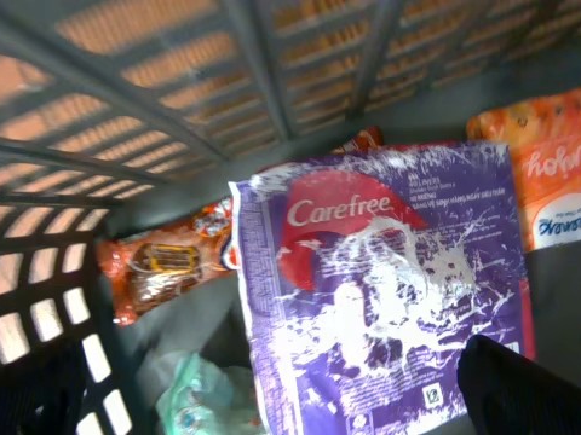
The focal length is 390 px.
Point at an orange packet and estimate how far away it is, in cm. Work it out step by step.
Position in the image: (548, 127)
Endpoints: (527, 101), (558, 244)
Span in the image = √((558 − 527)² + (244 − 101)²) = 146 px
Physical span ≈ 7.2 cm
Depth = focal length × physical span / span in the image = 390 × 7.2 / 146 = 19.2 cm
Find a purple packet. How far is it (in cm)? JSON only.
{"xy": [381, 273], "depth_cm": 14.3}
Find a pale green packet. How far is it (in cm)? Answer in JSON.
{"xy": [207, 405], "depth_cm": 20.7}
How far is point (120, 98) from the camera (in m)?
0.099
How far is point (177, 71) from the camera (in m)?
0.095
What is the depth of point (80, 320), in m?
0.219
